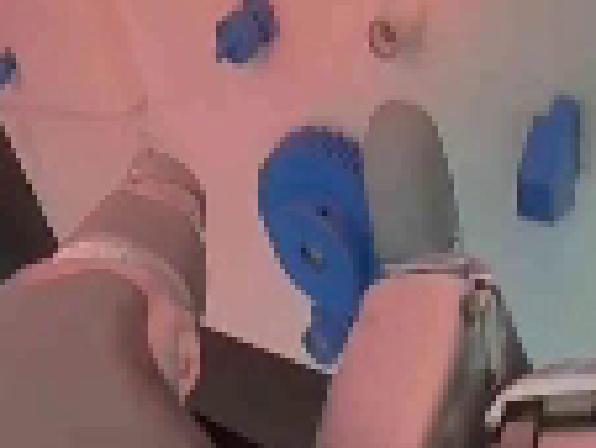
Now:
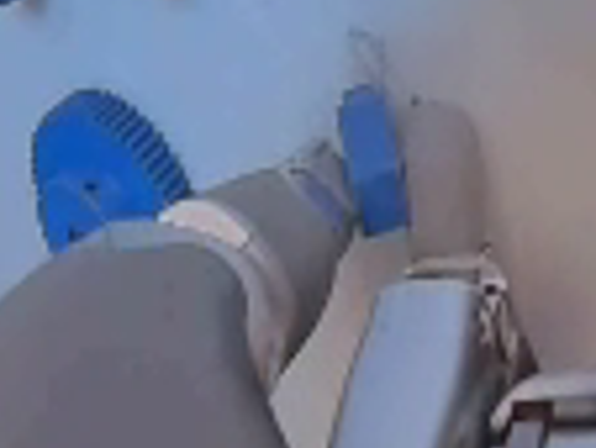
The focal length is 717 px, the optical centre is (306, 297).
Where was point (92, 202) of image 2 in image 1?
[324, 223]
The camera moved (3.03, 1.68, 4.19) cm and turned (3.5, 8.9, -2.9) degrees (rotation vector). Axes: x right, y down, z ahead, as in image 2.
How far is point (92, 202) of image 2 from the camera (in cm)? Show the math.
Same point in image 1: (324, 223)
Lens distortion: too large to triangulate
Depth by eye ~ 18.9 cm
